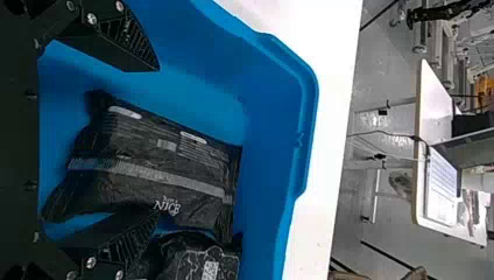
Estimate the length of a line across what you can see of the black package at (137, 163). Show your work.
Physical size ≈ 13.3 cm
Opposite edges: (72, 156), (237, 175)
Size in the image = √((237 − 72)² + (175 − 156)²) = 166 px
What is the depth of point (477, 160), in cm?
96.0
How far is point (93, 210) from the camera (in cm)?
16.3
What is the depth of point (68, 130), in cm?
17.4
